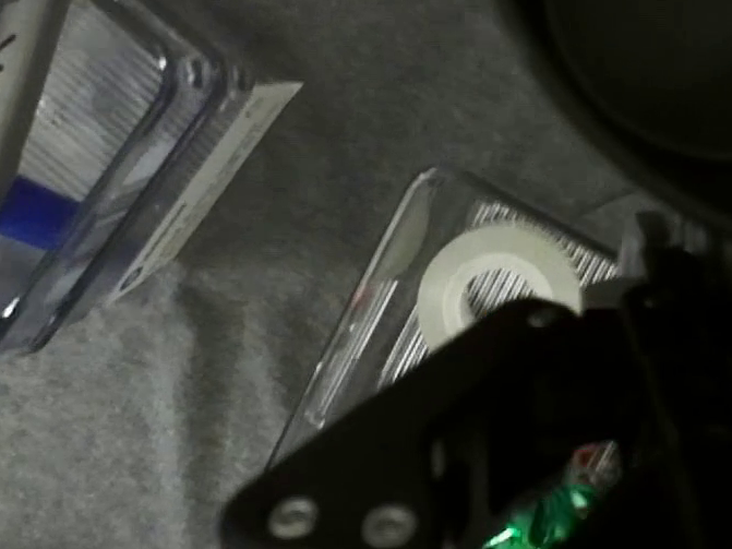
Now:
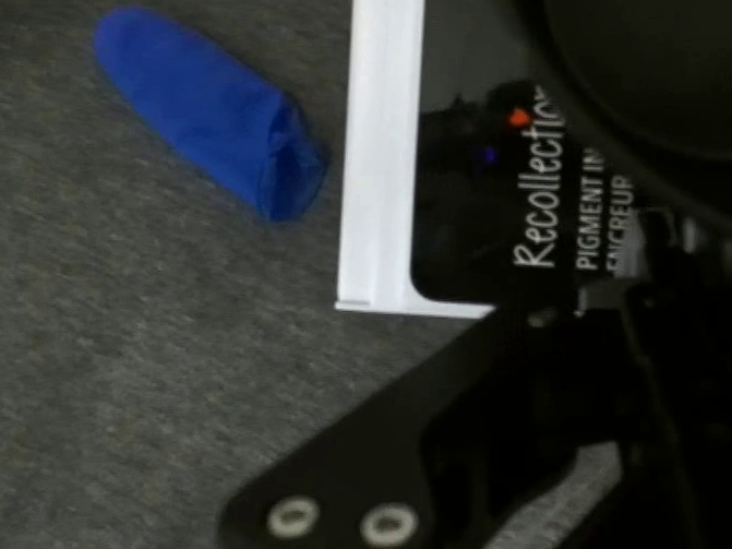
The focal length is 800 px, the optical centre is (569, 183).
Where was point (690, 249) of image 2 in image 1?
on the gripper
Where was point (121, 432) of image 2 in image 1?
[480, 71]
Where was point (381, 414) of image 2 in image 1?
on the gripper
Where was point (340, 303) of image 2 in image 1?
out of view
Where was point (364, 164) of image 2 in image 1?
out of view
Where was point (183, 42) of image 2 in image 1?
out of view
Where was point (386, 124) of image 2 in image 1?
out of view
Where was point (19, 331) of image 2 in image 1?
out of view
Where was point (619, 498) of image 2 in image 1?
on the gripper
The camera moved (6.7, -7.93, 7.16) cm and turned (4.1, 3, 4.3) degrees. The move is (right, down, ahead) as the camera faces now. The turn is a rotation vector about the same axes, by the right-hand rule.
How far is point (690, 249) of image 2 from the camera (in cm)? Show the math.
In image 1: it moves with the camera, so can't triangulate
Estimated depth ≈ 14.4 cm
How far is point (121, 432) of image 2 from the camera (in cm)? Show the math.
In image 1: (480, 71)
Lens distortion: small
Corrected for the turn = (480, 71) rotated by (-4.1, -3, -4.3) degrees = (432, 137)
Shift in x = 432 - 121 = 311 px
Pixels from centre = 432 - 569 = -137 px
Depth = (focal length · move right - pixels from centre · move ahead) / shift = (800 · 6.7 - (-137) · 7.16) / 311 = (5360 - (-980.92)) / 311 = 6340.92 / 311 = 20.4 cm
